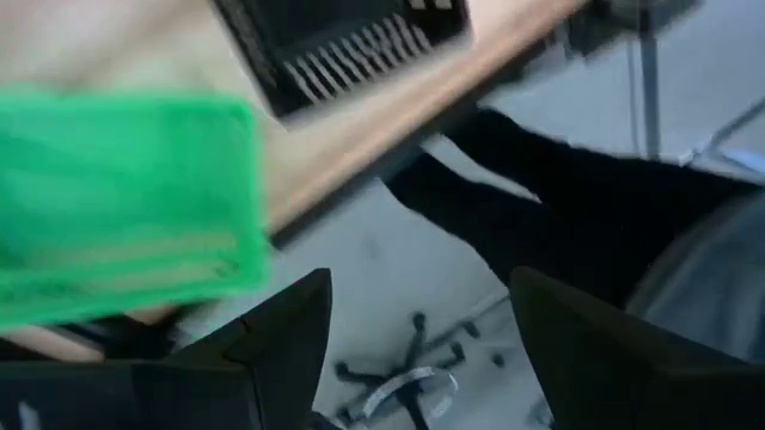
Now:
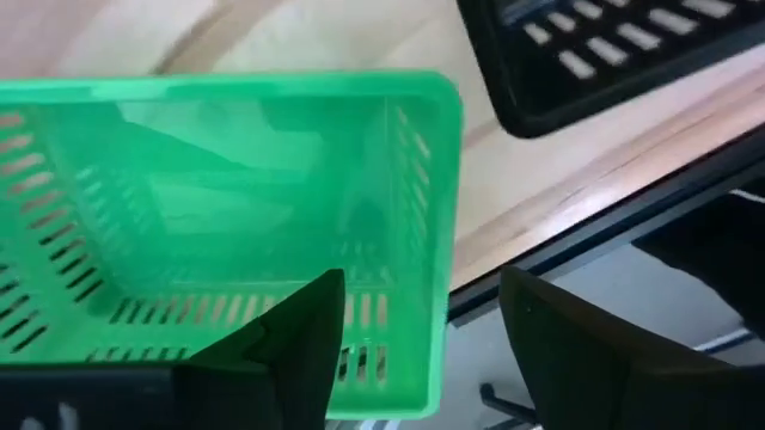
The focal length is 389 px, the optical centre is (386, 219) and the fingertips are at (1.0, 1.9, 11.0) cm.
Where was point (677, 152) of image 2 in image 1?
[387, 130]
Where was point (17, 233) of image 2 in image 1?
out of view
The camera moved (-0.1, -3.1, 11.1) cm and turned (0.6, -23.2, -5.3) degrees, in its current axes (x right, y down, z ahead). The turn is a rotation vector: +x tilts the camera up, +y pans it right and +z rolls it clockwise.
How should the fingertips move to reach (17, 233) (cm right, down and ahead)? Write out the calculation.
Match in image 1: out of view, so can't triangulate
Estimated depth ≈ 14.5 cm
Right of the camera ≈ -14.0 cm
Down from the camera ≈ 0.5 cm
Offset = (right, down, depth) − fingertips = (-14.0, 0.5, 14.5) − (1.0, 1.9, 11.0) = (-15.0, -1.4, 3.5) cm
Between the fingers? no
